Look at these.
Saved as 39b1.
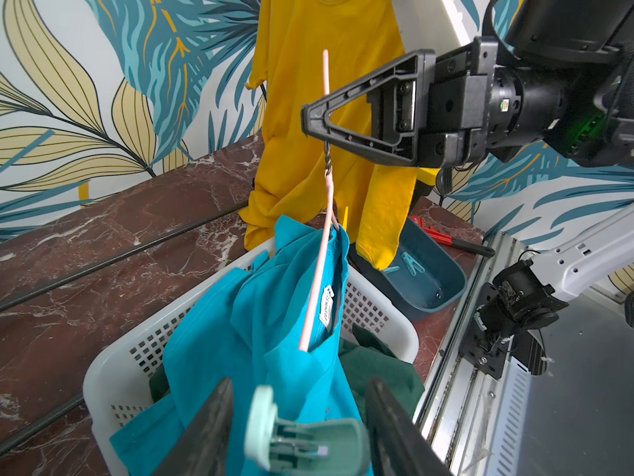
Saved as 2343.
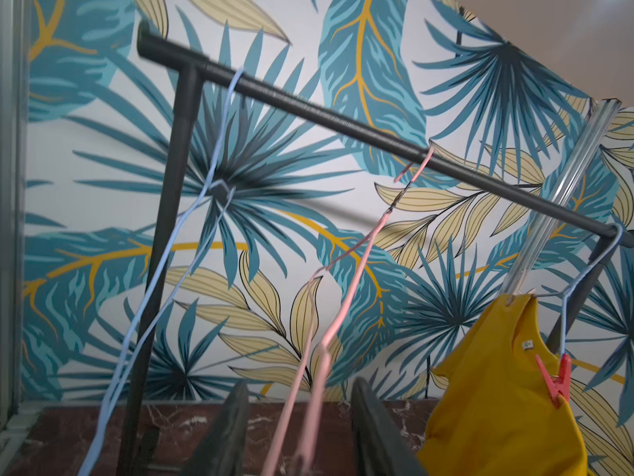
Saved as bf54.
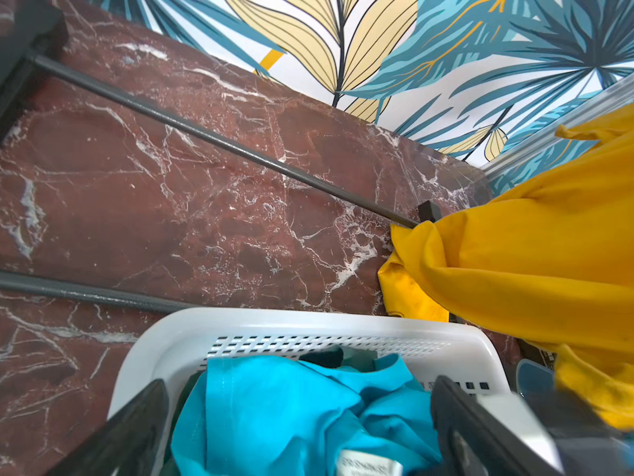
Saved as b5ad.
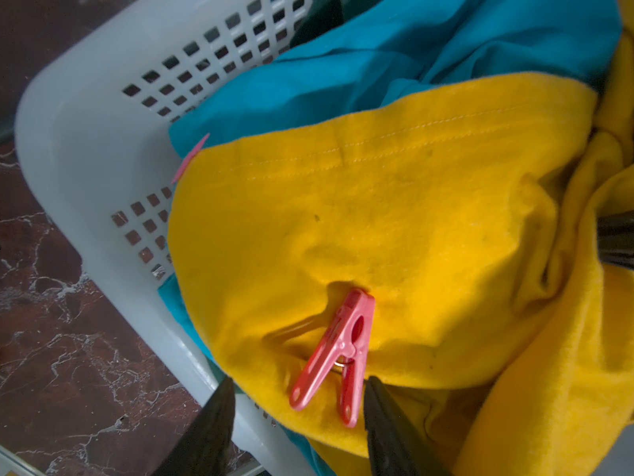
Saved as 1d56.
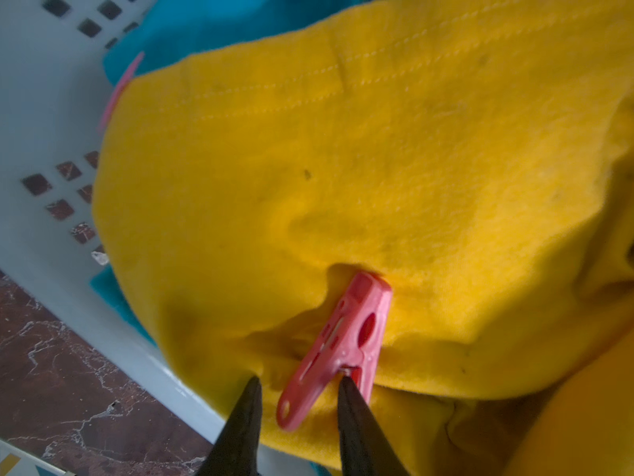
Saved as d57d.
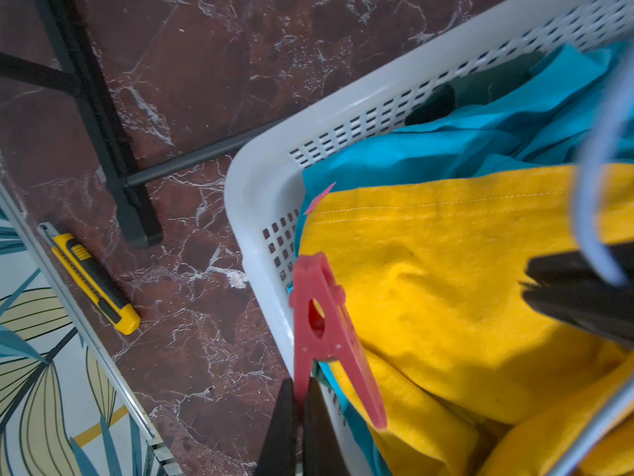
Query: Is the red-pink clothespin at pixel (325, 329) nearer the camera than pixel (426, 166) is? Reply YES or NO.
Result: YES.
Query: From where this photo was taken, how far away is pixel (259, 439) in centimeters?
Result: 35.1 centimeters.
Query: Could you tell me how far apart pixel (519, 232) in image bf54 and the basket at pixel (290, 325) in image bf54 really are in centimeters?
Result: 31.3 centimeters.
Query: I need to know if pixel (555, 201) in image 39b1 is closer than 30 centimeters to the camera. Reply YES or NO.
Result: NO.
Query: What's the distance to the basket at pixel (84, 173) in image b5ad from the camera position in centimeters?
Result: 11.0 centimeters.
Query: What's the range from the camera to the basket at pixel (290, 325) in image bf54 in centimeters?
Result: 18.4 centimeters.
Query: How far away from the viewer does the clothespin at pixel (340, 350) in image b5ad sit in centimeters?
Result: 11.8 centimeters.
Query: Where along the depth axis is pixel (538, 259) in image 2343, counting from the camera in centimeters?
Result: 83.8 centimeters.
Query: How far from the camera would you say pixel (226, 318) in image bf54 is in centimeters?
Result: 16.2 centimeters.
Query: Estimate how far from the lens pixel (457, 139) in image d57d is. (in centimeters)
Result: 17.3 centimeters.
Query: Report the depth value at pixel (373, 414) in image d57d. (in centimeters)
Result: 8.5 centimeters.
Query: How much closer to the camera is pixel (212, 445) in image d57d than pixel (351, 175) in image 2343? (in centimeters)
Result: 23.5 centimeters.
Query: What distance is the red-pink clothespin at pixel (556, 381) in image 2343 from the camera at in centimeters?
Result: 33.2 centimeters.
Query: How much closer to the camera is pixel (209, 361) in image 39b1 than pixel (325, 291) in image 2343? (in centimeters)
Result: 35.3 centimeters.
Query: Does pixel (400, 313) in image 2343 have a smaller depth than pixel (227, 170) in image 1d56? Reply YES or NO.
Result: NO.
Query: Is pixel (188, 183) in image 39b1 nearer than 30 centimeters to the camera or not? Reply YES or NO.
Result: NO.
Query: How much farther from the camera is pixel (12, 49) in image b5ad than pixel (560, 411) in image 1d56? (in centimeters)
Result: 7.1 centimeters.
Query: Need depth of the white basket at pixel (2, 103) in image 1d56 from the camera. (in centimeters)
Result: 8.0 centimeters.
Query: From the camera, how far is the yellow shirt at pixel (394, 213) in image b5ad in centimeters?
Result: 12.1 centimeters.
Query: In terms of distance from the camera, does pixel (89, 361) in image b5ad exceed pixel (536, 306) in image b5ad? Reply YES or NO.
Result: YES.
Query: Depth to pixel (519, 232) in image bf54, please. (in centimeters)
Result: 34.1 centimeters.
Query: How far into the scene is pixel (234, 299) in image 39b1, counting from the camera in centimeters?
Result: 36.3 centimeters.
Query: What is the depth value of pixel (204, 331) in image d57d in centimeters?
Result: 31.8 centimeters.
